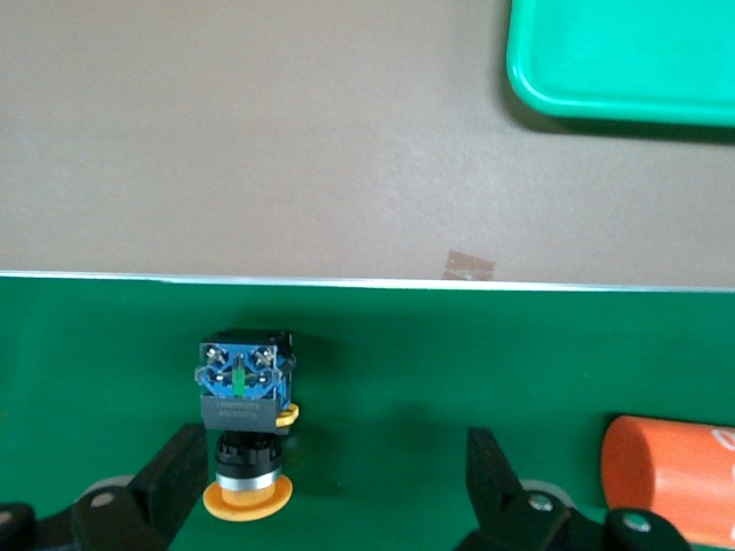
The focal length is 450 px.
[request] What's the left-right and up-down distance between where the gripper is pointing and the green tray seen at <626, 60>?
[reply] right: 0.161 metres and up: 0.175 metres
[request] The orange cylinder: lateral and vertical shift needed to align the TCP?
[reply] right: 0.123 metres and down: 0.014 metres
[request] How far forward along the gripper's axis does the green tray seen at <626, 60> sit relative to the gripper's fingertips?
[reply] 0.113 metres
